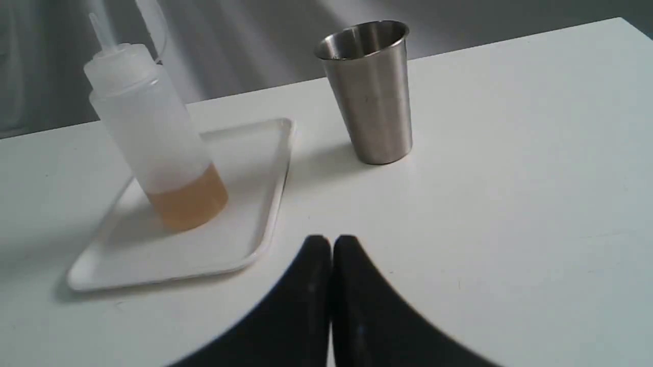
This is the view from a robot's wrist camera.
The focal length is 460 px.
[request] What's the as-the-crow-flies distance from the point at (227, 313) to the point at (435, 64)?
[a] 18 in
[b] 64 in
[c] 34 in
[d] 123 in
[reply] [a] 18 in
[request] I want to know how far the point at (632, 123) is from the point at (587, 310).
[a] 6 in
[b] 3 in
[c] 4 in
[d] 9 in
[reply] [d] 9 in
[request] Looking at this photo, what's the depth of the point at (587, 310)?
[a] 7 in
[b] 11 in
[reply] [b] 11 in
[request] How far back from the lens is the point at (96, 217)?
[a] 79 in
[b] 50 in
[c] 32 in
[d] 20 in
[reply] [d] 20 in
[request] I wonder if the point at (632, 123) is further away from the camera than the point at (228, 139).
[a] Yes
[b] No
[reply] [b] No
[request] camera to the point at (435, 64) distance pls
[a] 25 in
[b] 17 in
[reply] [a] 25 in
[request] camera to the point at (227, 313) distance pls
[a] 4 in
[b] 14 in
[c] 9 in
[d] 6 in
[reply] [b] 14 in
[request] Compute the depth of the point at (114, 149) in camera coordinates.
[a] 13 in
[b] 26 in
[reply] [b] 26 in
